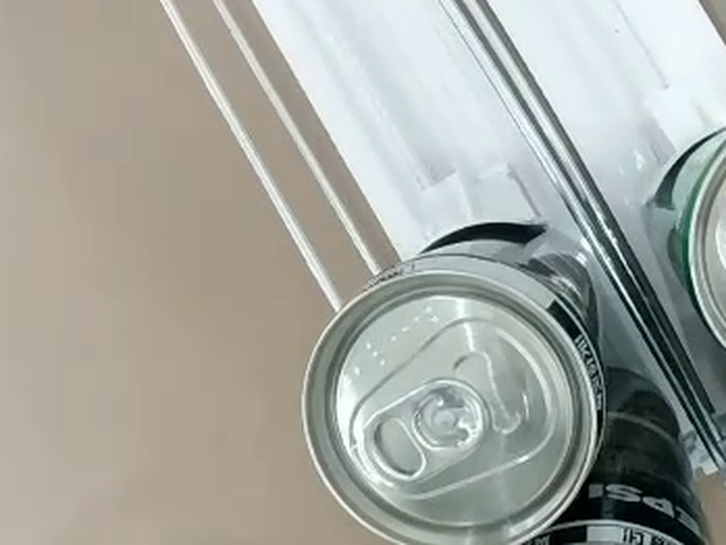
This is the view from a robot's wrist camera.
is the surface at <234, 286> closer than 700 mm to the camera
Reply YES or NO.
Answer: YES
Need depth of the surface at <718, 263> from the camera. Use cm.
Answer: 11.8 cm.
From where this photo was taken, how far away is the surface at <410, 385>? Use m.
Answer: 0.132 m from the camera.
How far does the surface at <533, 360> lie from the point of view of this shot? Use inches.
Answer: Depth: 4.9 in.
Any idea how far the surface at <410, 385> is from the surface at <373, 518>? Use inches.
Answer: Straight line: 1.1 in.
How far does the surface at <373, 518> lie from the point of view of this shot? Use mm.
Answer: I'd estimate 138 mm.
